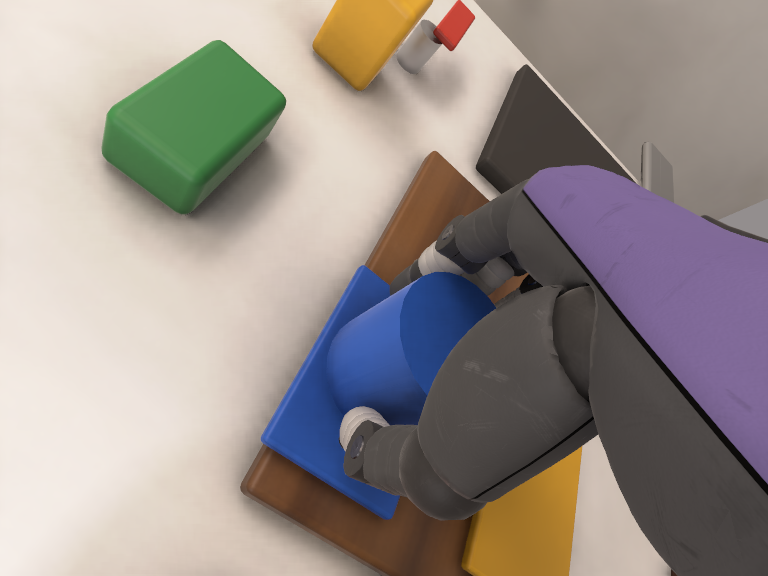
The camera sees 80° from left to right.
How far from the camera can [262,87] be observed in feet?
0.658

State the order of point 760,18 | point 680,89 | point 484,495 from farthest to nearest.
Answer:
point 680,89 > point 760,18 > point 484,495

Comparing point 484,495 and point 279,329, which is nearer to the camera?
point 484,495

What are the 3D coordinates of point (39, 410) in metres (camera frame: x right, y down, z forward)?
(-0.106, 0.038, 0.141)

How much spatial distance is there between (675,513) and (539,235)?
6.1 centimetres

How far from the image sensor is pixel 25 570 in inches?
4.99

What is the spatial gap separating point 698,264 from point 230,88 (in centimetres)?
18.4

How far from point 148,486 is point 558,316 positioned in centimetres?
14.1

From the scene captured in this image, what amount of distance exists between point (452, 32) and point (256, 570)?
31.9 cm

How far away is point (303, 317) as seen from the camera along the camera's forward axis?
205 millimetres

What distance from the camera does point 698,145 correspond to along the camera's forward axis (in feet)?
5.260

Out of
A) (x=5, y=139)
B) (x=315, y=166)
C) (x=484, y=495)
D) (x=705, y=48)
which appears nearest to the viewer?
(x=484, y=495)

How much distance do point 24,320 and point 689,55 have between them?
1.819 meters

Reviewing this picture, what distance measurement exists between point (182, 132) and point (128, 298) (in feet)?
0.210

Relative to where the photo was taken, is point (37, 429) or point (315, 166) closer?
point (37, 429)

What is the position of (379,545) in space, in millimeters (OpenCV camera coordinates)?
(-2, 97, 173)

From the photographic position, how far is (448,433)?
9.1 cm

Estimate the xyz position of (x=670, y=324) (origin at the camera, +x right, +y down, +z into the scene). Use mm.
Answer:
(38, 5, 61)

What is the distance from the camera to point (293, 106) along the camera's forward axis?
0.249 meters

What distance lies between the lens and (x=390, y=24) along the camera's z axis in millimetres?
245

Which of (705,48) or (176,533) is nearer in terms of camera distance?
(176,533)

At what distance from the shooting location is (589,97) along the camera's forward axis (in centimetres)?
162.0

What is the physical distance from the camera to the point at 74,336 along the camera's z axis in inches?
6.04
